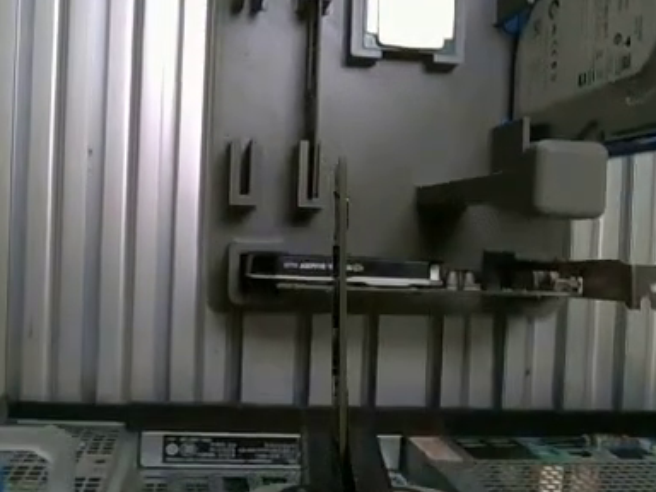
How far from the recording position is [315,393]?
15.21 inches

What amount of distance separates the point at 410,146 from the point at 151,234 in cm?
15.5

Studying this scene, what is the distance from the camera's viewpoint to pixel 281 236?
37.3 centimetres

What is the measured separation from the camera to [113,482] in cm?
27.9

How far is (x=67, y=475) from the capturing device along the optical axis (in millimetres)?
233

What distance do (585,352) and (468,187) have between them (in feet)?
0.551

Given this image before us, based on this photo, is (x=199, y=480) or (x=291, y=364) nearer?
(x=199, y=480)

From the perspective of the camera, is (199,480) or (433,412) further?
(433,412)

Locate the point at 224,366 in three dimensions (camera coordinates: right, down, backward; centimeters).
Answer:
(-5.8, 6.8, -37.5)

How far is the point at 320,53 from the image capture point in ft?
1.206

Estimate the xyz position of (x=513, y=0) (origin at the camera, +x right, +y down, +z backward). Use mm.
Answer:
(101, -134, -377)

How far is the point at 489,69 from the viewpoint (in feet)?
1.303

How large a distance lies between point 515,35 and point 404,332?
185mm

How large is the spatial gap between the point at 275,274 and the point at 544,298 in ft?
0.624

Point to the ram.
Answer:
(340, 332)

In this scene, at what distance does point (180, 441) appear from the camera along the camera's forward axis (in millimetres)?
354

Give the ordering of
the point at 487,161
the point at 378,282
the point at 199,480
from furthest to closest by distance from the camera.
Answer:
the point at 487,161 > the point at 199,480 > the point at 378,282

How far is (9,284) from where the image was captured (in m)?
0.350
